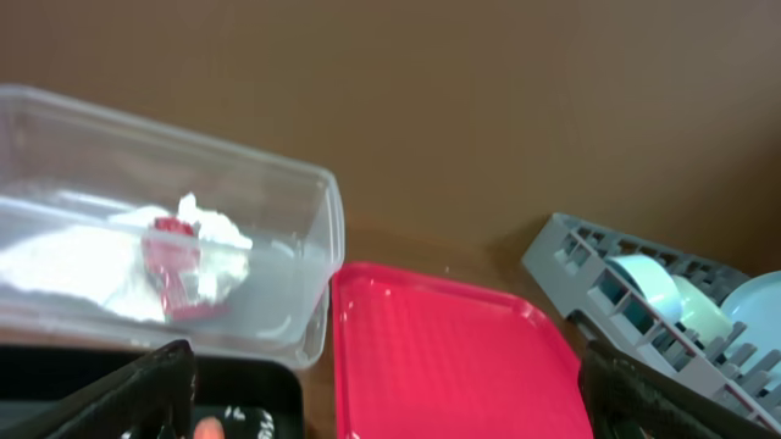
Q: The gripper needs to line up with the red tray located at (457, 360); what side-to-side move does that take, in metres?
A: Probably 0.069 m to the right.
Q: How much more forward travel do the fingers need to be level with the red tray, in metres?
A: 0.237 m more.
